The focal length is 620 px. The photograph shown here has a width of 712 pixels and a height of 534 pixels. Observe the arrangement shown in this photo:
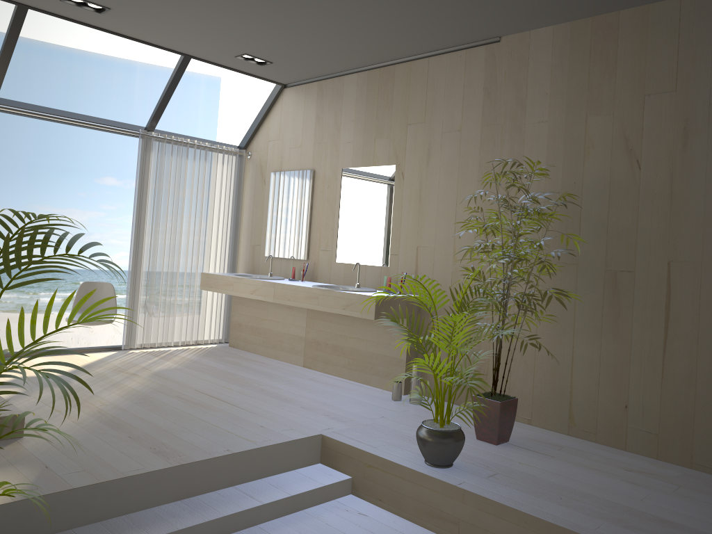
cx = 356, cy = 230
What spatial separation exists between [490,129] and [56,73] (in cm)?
1340

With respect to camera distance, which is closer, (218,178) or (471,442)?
(471,442)

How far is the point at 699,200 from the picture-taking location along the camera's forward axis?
3547mm

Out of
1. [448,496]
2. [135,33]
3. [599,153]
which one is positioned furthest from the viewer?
[135,33]

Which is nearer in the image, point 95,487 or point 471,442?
point 95,487

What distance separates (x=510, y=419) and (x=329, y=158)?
3002 millimetres

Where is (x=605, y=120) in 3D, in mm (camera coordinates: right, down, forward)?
(1611, -705, 3968)

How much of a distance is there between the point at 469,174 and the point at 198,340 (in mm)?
3396

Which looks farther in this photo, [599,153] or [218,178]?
[218,178]

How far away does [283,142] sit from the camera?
6.30 meters

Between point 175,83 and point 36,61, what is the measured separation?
10.9 m

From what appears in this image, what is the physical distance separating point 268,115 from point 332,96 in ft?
3.20

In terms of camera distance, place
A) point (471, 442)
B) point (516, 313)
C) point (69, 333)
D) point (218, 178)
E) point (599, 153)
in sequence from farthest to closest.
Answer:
point (69, 333), point (218, 178), point (516, 313), point (599, 153), point (471, 442)

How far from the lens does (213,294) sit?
6.40 metres

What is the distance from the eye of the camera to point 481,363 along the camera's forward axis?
4.48m

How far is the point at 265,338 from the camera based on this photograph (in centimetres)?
605

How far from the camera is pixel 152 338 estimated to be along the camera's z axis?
5.98m

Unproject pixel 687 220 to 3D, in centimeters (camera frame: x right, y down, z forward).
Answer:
(193, -6, 359)

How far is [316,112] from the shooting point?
19.6 ft

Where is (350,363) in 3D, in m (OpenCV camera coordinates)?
(-0.04, 1.13, 5.22)

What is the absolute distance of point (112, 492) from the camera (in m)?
2.75

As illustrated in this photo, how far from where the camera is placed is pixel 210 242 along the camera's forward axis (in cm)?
637

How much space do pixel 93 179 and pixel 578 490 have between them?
47.7 ft
